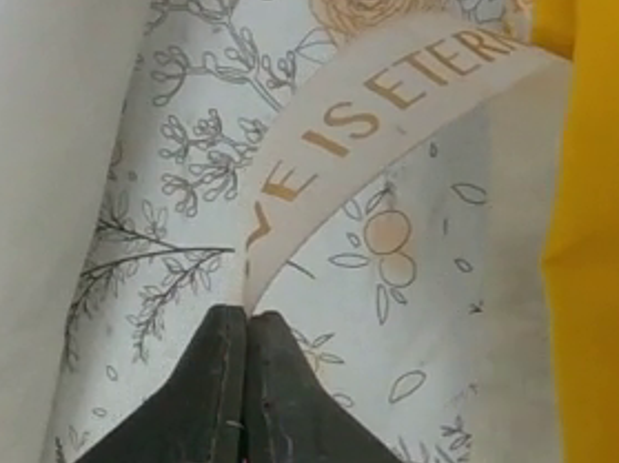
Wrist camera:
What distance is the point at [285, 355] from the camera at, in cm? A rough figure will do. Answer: 12 cm
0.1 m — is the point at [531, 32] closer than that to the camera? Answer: no
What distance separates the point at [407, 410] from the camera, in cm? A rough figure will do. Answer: 24 cm
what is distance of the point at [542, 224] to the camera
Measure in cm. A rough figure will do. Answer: 23 cm
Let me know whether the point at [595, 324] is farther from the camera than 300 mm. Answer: no
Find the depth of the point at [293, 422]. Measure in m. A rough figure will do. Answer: 0.10 m
